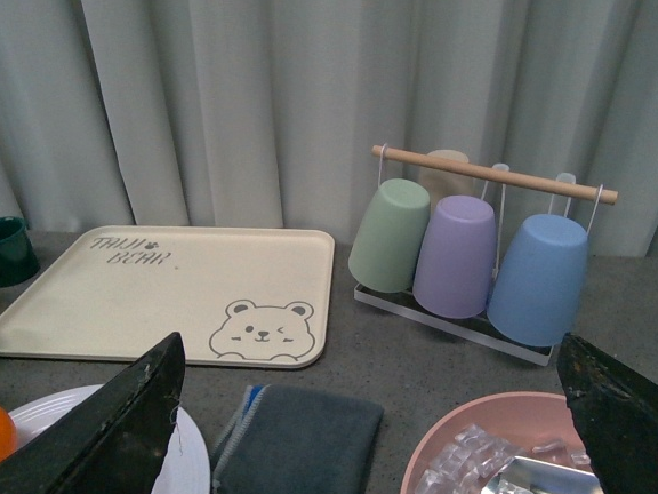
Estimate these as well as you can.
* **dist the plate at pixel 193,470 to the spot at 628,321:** 50 centimetres
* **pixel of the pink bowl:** 506,409
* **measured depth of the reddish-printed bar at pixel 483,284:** Not found
